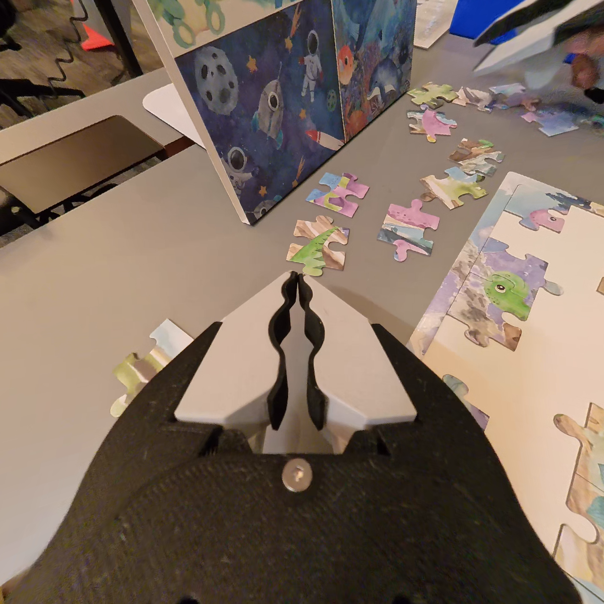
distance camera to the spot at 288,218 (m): 0.229
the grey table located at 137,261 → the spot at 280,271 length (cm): 11.7
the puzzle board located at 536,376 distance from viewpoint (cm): 16.5
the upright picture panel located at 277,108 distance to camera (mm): 196
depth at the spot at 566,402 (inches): 6.2
